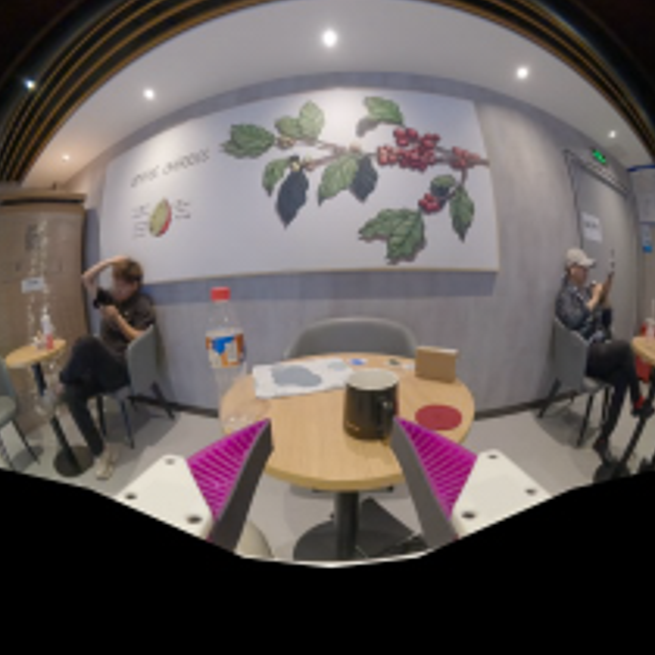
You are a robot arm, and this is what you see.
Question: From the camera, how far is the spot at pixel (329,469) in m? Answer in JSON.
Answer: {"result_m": 0.35}

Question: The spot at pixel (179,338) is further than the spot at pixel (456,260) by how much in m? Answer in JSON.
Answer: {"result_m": 0.32}

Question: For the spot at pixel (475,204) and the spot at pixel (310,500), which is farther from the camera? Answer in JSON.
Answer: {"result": "spot at pixel (475,204)"}

